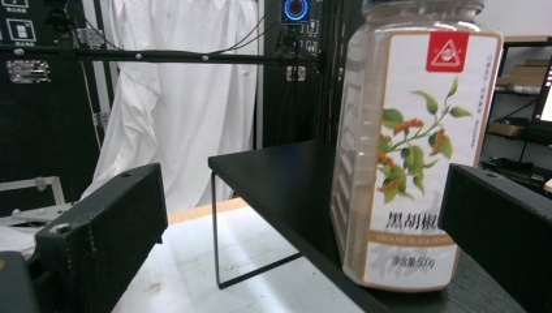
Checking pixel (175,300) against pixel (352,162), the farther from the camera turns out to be pixel (175,300).
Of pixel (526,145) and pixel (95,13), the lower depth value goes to pixel (95,13).
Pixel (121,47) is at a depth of one hundred fifty-five centimetres.
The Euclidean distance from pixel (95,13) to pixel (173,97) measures fifty-eight centimetres.
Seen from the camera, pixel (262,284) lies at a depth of forty-seven centimetres.
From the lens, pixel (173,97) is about one hundred seventy-eight centimetres away.
